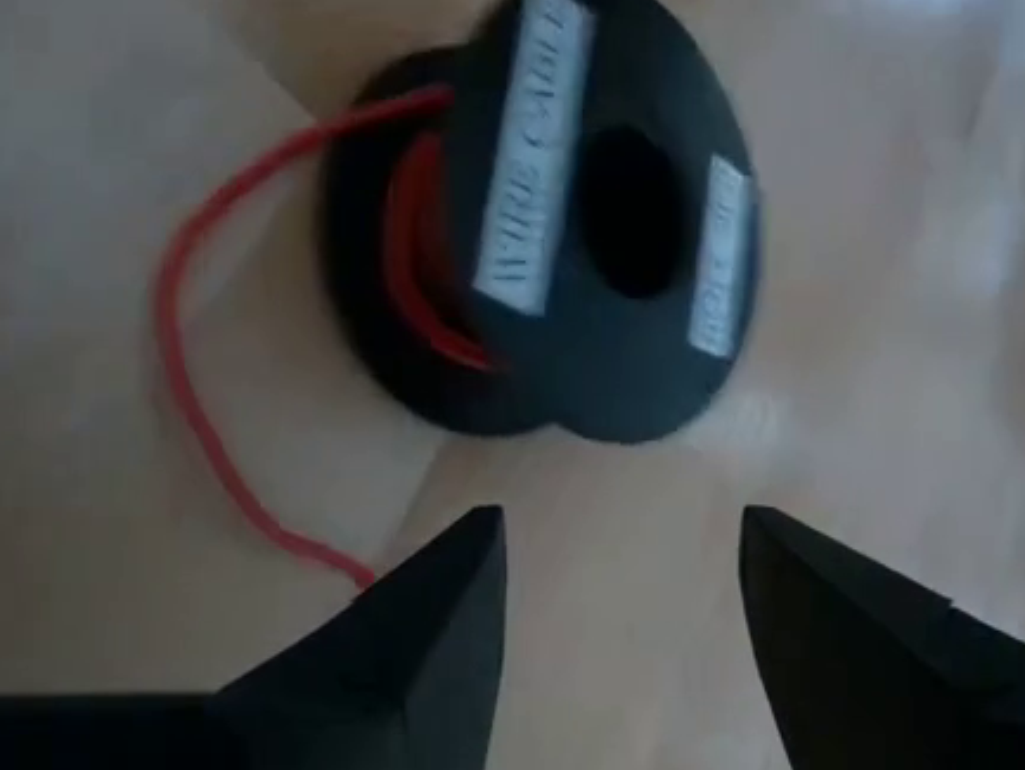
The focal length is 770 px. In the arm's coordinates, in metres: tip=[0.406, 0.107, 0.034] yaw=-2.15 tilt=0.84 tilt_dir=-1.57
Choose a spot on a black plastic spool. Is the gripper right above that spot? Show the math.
Black plastic spool: pixel (604, 375)
Spot straight below the gripper: (473, 520)
Error right in the image ≈ -0.003 m
Error up in the image ≈ 0.022 m
Image right, in the arm's axes = (cos(yaw), sin(yaw)) = (cos(-2.15), sin(-2.15)) = (-0.547, -0.837)
Image up, in the arm's axes = (-sin(yaw), cos(yaw)) = (0.837, -0.547)
Move = error right · image right + error up · image up = -0.003 · (-0.547, -0.837) + 0.022 · (0.837, -0.547) = (0.020, -0.010) m
Target = tip + move = (0.406, 0.107) + (0.020, -0.010) = (0.426, 0.097) m
Distance to move = √(0.020² + (-0.010)²) = 0.022 m
Lined up (within 0.02 m)? 0.022 ≥ 0.02, so no
